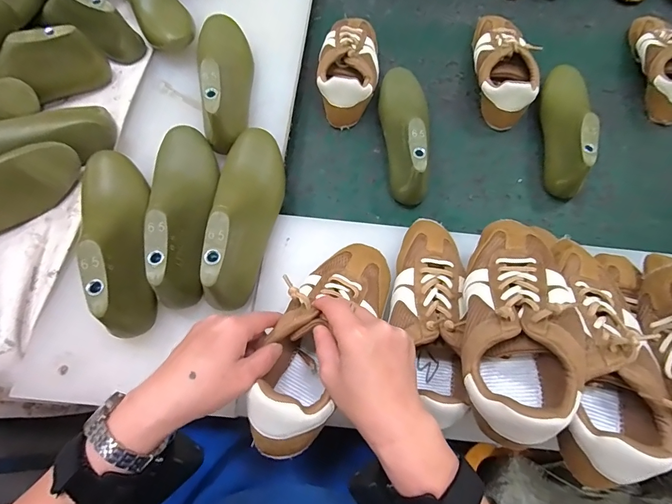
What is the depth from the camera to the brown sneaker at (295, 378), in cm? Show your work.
Opposite edges: (349, 244), (281, 458)
Actual size across the line of sight ≈ 21.9 cm
Size in pixels = √((349 − 281)² + (458 − 244)²) = 225 px
Focal length ≈ 390 px
Depth = focal length × actual size ÷ size in pixels = 390 × 21.9 ÷ 225 = 38.0 cm
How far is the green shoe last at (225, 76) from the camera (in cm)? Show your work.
Opposite edges: (216, 14), (227, 153)
Actual size across the line of sight ≈ 19.5 cm
Size in pixels = √((227 − 216)² + (153 − 14)²) = 139 px
Depth = focal length × actual size ÷ size in pixels = 390 × 19.5 ÷ 139 = 54.7 cm
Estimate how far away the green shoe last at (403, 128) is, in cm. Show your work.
Opposite edges: (403, 67), (403, 205)
Actual size across the line of sight ≈ 20.1 cm
Size in pixels = 205 − 67 = 138 px
Depth = focal length × actual size ÷ size in pixels = 390 × 20.1 ÷ 138 = 56.8 cm
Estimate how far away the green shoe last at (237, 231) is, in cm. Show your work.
Opposite edges: (266, 131), (218, 309)
Actual size across the line of sight ≈ 21.9 cm
Size in pixels = √((266 − 218)² + (309 − 131)²) = 184 px
Depth = focal length × actual size ÷ size in pixels = 390 × 21.9 ÷ 184 = 46.4 cm
